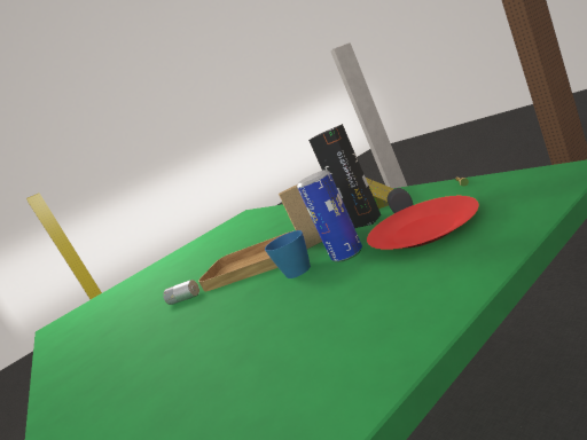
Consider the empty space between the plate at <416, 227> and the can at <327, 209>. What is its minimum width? 0.5 inches
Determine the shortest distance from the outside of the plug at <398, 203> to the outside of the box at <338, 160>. 0.9 inches
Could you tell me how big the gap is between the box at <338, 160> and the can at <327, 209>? 3.1 inches
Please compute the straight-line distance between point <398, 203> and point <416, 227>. 3.4 inches
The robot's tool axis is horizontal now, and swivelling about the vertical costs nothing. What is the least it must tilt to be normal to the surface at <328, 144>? 0°
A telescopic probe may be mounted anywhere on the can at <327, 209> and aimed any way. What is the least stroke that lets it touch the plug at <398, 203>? 3.5 inches
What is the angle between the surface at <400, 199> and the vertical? 1°
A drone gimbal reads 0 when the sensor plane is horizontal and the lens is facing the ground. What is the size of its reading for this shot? 77°
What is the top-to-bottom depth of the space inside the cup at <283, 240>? 2.1 inches
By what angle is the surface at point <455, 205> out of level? 21°
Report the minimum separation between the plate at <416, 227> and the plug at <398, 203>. 0.7 inches
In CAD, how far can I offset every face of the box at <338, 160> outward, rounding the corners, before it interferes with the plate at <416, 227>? 2.1 inches
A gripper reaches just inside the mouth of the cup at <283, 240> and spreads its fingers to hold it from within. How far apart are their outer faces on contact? 2.5 inches
